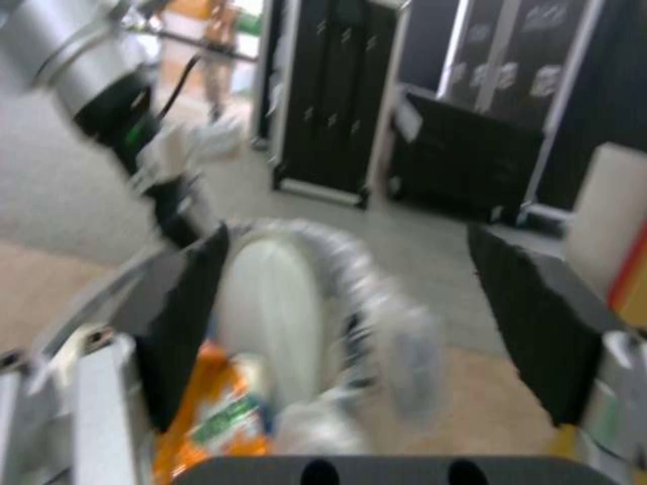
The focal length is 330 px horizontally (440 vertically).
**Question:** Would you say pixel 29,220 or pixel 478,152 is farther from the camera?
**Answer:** pixel 478,152

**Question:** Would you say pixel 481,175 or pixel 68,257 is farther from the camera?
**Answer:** pixel 481,175

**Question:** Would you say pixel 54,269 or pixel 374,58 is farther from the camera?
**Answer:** pixel 374,58

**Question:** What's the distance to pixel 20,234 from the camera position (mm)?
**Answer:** 937 mm

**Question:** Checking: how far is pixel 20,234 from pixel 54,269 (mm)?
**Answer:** 206 mm

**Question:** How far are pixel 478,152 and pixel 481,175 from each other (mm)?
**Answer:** 112 mm

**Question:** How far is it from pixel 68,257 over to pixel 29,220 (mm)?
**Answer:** 221 mm

